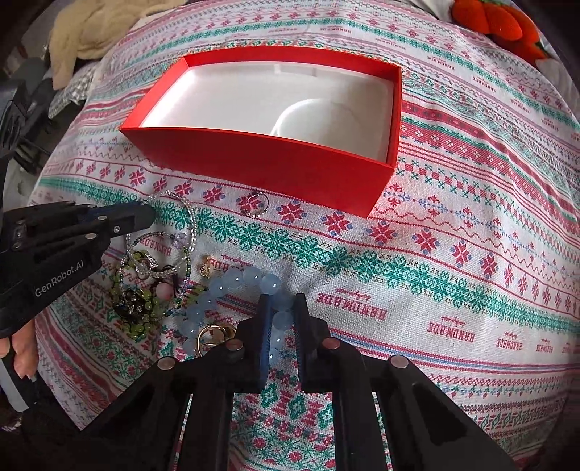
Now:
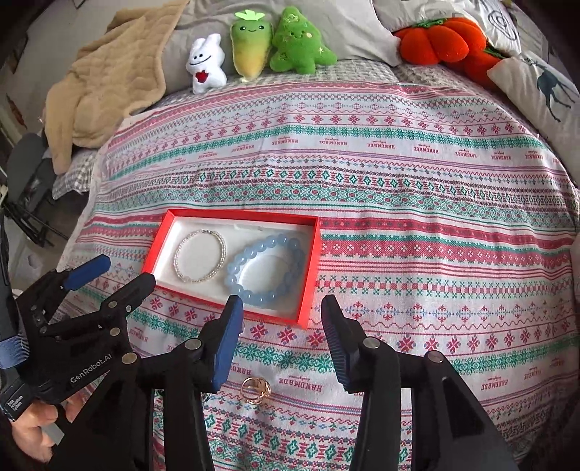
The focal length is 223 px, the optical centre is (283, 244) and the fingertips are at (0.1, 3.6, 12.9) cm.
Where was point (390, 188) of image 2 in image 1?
[454, 98]
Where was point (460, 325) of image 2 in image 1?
[529, 263]
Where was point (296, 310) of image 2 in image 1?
[380, 161]
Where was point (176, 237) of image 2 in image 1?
[186, 90]
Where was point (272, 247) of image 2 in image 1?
[329, 98]
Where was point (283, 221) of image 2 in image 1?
[349, 67]
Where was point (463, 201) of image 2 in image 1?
[521, 142]
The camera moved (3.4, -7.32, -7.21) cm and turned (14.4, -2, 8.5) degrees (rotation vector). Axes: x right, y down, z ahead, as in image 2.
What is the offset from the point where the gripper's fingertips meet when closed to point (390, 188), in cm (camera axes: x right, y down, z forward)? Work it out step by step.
Match in image 1: (454, 98)
Lens distortion: too large to triangulate
Depth ~ 25.1 cm
Right of the camera ~ 13.5 cm
Down from the camera ~ -7.0 cm
Offset = (right, down, depth) - fingertips = (13.5, -7.0, 25.1) - (0.1, 3.6, 12.9) = (13.4, -10.6, 12.2) cm
Between the fingers? no
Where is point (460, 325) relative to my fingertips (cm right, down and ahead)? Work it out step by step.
Match in image 1: (529, 263)
Lens distortion: too large to triangulate
Depth ~ 15.9 cm
Right of the camera ~ 17.7 cm
Down from the camera ~ 8.1 cm
Offset = (right, down, depth) - fingertips = (17.7, 8.1, 15.9) - (0.1, 3.6, 12.9) = (17.6, 4.5, 3.0) cm
Between the fingers? no
